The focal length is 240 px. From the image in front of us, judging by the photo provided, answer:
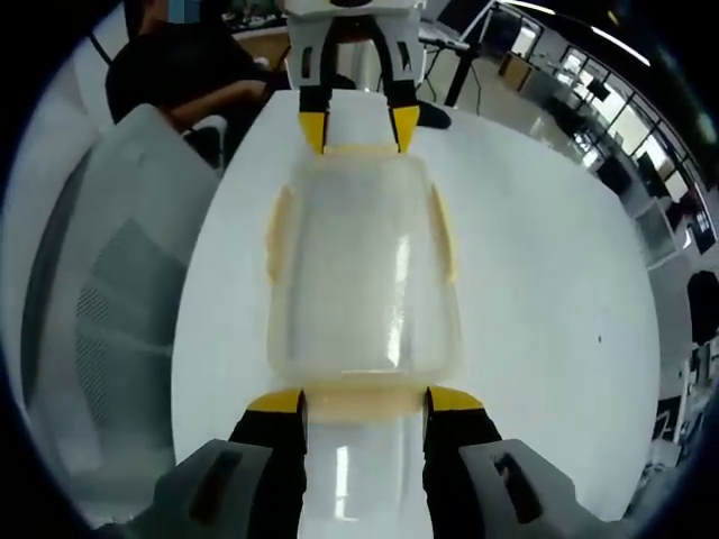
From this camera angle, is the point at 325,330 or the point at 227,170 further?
the point at 227,170

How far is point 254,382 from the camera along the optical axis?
0.182 meters

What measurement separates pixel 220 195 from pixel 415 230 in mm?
238

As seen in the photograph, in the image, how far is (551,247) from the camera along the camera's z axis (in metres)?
0.280

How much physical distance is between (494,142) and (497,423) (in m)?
0.474

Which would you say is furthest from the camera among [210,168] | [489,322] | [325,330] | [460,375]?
[210,168]

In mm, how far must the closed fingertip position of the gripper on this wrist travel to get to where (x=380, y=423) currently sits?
92

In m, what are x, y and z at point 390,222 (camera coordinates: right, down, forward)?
(0.023, -0.045, 0.194)

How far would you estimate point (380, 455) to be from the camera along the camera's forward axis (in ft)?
0.555

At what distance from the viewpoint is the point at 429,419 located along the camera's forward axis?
79 millimetres

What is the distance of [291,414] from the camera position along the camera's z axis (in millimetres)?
80

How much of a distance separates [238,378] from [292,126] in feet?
1.165

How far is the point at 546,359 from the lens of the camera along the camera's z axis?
0.705 ft

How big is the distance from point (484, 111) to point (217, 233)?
2.791 meters

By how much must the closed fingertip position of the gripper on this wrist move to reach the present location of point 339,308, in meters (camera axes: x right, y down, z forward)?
(-0.028, -0.033, 0.041)

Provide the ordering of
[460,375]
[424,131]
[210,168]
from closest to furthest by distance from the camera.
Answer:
[460,375]
[210,168]
[424,131]

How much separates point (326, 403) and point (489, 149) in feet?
1.497

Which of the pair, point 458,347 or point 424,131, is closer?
point 458,347

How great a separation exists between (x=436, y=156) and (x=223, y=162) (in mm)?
581

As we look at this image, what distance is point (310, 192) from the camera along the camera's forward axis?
20.2 centimetres

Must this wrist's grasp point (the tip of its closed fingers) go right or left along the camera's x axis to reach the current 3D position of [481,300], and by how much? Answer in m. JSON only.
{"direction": "right", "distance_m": 0.116}

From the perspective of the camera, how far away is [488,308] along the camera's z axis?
0.759 ft

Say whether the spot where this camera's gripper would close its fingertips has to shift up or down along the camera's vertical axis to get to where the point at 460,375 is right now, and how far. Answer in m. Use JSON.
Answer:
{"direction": "down", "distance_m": 0.040}

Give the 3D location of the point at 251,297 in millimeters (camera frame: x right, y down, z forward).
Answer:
(-107, 19, 210)

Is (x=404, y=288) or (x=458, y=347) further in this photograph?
(x=458, y=347)

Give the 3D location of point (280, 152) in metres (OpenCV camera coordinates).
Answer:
(-0.115, -0.173, 0.284)

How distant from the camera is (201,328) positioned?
19.2 centimetres
